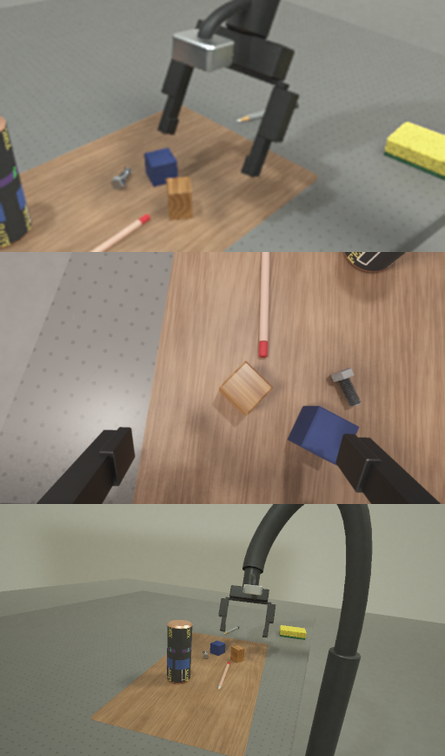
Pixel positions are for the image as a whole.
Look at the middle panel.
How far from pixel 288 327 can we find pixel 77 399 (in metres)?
0.193

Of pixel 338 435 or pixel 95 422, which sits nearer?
pixel 338 435

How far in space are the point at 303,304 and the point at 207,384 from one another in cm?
11.5

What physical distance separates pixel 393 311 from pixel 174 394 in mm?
214

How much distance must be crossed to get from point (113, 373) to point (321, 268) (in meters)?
0.212

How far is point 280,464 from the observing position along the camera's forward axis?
175 mm

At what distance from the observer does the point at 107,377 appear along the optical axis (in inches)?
7.10

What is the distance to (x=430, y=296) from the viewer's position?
20.0cm

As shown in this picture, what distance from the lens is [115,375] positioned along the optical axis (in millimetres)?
181

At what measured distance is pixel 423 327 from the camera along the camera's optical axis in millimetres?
195

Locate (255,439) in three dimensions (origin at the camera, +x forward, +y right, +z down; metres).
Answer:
(0.177, 0.027, 0.052)

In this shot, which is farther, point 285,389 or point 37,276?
point 37,276

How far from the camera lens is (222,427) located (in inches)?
6.99

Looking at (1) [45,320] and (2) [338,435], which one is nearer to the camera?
(2) [338,435]

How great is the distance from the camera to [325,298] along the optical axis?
19.6 cm

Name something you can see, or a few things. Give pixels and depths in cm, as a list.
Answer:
- pen (264,305): 18.5 cm
- block (245,388): 14.3 cm
- bolt (347,385): 17.5 cm

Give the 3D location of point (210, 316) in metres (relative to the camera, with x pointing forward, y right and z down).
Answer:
(0.190, -0.011, -0.055)

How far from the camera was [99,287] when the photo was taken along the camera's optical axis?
7.51 inches
